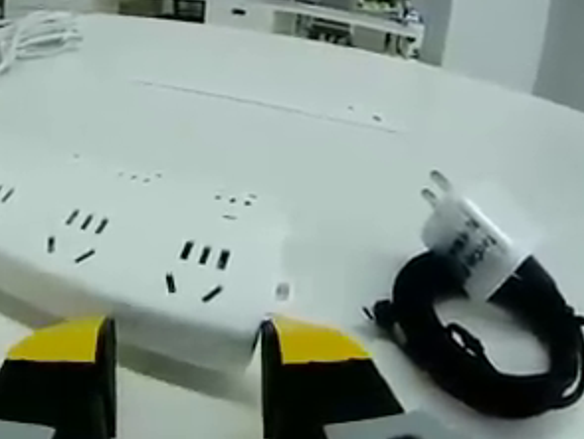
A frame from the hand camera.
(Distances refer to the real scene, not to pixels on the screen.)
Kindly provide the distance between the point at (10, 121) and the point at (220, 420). 281 mm
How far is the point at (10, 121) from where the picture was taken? 266 mm
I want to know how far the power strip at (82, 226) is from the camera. 130 mm
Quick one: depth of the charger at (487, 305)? 187 mm
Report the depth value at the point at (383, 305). 167 mm
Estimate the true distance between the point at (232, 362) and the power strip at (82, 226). 68 mm
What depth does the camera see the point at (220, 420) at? 122 mm
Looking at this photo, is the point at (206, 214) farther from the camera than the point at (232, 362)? Yes
